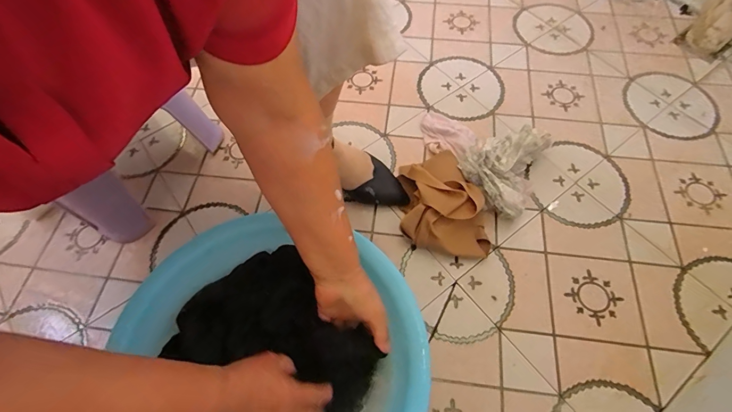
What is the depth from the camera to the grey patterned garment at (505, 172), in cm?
64.5
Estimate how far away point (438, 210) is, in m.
0.592
